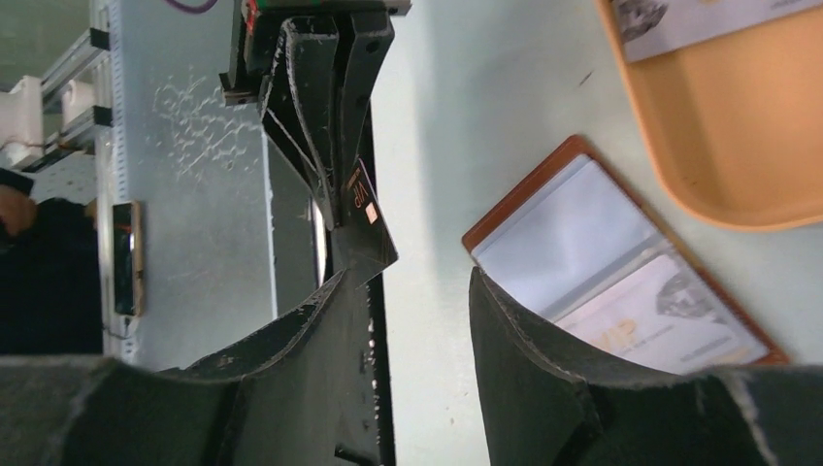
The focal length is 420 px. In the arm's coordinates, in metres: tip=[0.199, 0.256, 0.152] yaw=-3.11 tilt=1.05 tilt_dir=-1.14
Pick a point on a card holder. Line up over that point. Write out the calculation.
Card holder: at (573, 245)
Going straight down, the gripper lands at: (532, 265)
Error right in the image ≈ 0.025 m
Error up in the image ≈ 0.012 m
Image right, in the arm's axes = (cos(yaw), sin(yaw)) = (cos(-3.11), sin(-3.11)) = (-1.000, -0.032)
Image up, in the arm's axes = (-sin(yaw), cos(yaw)) = (0.032, -1.000)
Move = error right * image right + error up * image up = 0.025 * (-1.000, -0.032) + 0.012 * (0.032, -1.000) = (-0.025, -0.013) m
New position = tip + move = (0.199, 0.256) + (-0.025, -0.013) = (0.174, 0.243) m
Length of the move = sqrt((-0.025)^2 + (-0.013)^2) = 0.028 m
Already lined up (within 0.02 m)? 0.028 >= 0.02, so no
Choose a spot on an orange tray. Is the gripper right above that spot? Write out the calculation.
Orange tray: at (727, 94)
Going straight down, the gripper lands at: (532, 265)
Error right in the image ≈ 0.101 m
Error up in the image ≈ 0.087 m
Image right, in the arm's axes = (cos(yaw), sin(yaw)) = (cos(-3.11), sin(-3.11)) = (-1.000, -0.032)
Image up, in the arm's axes = (-sin(yaw), cos(yaw)) = (0.032, -1.000)
Move = error right * image right + error up * image up = 0.101 * (-1.000, -0.032) + 0.087 * (0.032, -1.000) = (-0.098, -0.090) m
New position = tip + move = (0.199, 0.256) + (-0.098, -0.090) = (0.101, 0.166) m
Length of the move = sqrt((-0.098)^2 + (-0.090)^2) = 0.133 m
Lined up (within 0.02 m)? 0.133 >= 0.02, so no
